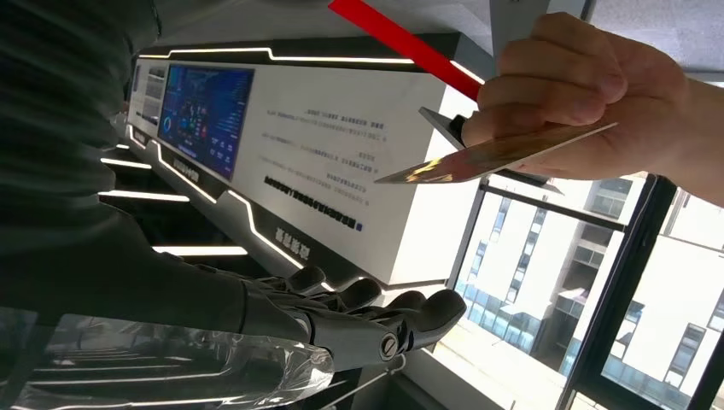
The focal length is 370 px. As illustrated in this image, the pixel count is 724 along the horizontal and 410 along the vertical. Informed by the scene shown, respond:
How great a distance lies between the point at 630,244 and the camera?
9.323ft

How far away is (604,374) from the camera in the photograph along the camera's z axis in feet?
9.723

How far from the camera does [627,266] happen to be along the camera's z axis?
2.852 meters

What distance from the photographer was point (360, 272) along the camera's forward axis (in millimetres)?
3344

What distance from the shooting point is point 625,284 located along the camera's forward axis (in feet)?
9.348
